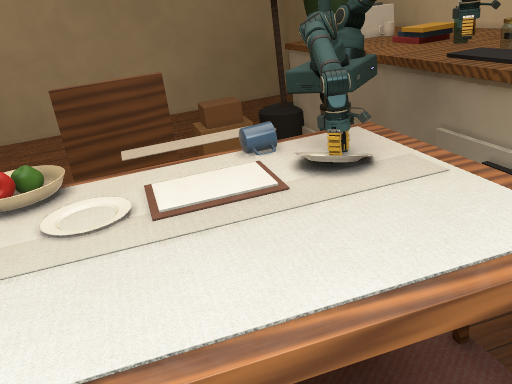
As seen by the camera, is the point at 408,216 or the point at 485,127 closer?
the point at 408,216

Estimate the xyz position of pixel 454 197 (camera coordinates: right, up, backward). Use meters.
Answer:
(0.427, -0.012, -1.016)

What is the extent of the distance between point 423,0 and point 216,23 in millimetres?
3126

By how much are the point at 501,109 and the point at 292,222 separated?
3.904ft

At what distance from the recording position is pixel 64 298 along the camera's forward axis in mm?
835

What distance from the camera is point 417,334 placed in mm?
714

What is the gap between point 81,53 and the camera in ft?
18.450

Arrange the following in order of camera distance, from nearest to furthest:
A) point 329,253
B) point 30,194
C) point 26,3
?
point 329,253 → point 30,194 → point 26,3

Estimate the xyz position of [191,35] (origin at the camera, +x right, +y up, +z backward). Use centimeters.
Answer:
(-80.9, 196.4, -592.0)

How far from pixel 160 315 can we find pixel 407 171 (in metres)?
0.723

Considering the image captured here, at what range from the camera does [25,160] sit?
491.8cm

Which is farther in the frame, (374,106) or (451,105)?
(374,106)

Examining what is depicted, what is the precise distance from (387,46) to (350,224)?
6.740 feet

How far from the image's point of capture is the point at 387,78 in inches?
96.68

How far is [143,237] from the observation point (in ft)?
3.334

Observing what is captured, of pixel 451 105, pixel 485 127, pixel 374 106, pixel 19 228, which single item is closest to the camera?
pixel 19 228

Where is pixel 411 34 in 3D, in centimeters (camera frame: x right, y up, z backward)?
(88.3, 89.4, -267.8)

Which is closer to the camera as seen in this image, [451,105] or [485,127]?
[485,127]

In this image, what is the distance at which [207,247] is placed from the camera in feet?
3.102

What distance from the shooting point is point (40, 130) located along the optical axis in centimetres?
577.0

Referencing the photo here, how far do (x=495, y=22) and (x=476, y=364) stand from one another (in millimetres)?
2178

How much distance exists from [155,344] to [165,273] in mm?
199

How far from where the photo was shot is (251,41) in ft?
20.213
